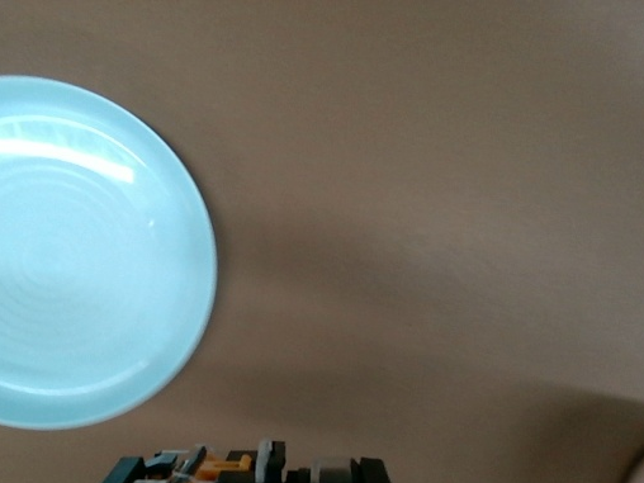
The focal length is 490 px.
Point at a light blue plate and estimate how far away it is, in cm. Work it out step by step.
Pixel: (43, 260)
Edge pixels: (43, 79), (43, 427)
Size in the image = 427 - 79 = 348 px
True size ≈ 18.5 cm
Distance from the camera = focal length × true size / size in the image = 490 × 18.5 / 348 = 26.0 cm
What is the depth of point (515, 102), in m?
0.296
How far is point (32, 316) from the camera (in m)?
0.271
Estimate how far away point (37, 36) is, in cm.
24.9
